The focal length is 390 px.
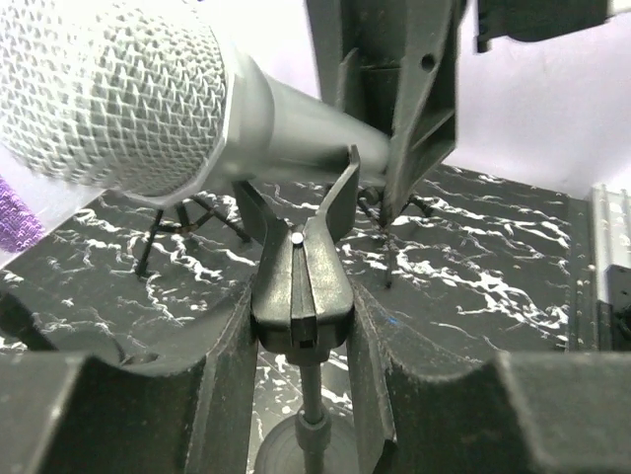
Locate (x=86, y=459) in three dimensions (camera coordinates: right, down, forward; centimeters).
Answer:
(-1.7, 1.7, 2.9)

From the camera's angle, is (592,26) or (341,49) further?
(592,26)

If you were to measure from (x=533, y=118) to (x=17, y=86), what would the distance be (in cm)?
69.4

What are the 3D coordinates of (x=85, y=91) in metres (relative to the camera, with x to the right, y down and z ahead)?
(-0.044, -0.029, 0.075)

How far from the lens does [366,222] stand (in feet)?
1.921

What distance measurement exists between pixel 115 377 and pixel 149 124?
0.067 m

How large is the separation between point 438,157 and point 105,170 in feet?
0.663

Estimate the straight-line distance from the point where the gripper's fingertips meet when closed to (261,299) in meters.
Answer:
0.036

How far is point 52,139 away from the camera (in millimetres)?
80

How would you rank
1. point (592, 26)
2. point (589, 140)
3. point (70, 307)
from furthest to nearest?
point (589, 140)
point (70, 307)
point (592, 26)

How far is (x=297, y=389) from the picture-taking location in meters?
0.405

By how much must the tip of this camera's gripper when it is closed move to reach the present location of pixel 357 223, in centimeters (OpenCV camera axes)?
(7.6, -4.3, 43.5)

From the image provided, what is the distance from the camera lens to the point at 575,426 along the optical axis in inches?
1.21

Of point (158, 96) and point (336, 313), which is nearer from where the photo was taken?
point (158, 96)

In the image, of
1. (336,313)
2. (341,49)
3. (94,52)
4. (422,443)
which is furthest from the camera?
(341,49)

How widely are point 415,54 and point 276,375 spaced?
0.184 metres

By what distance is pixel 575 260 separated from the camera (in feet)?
1.745

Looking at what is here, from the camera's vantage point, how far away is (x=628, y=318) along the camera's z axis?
0.447 m

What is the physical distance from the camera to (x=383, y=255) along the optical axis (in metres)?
0.539

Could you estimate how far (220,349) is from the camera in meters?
0.078

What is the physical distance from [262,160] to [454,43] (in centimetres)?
14.8

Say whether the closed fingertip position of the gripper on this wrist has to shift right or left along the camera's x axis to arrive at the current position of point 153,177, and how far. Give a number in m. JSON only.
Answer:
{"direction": "left", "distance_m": 0.037}

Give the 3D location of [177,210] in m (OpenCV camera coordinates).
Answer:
(-0.180, -0.041, 0.532)

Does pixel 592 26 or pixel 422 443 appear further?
pixel 592 26

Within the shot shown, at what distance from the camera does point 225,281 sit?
1.667 feet

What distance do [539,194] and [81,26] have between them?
2.296 ft

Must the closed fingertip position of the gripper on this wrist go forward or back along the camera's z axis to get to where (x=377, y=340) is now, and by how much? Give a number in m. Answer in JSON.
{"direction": "back", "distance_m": 0.063}
